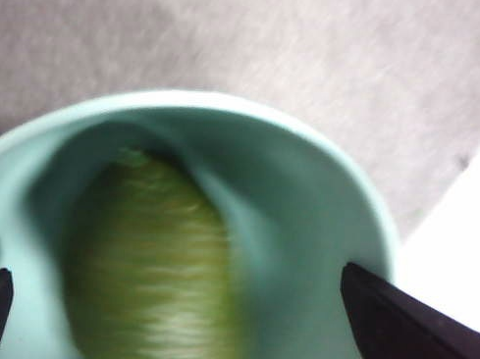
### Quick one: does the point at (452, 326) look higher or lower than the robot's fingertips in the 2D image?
Lower.

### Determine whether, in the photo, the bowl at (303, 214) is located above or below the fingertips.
Above.

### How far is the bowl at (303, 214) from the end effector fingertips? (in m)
0.049 meters.

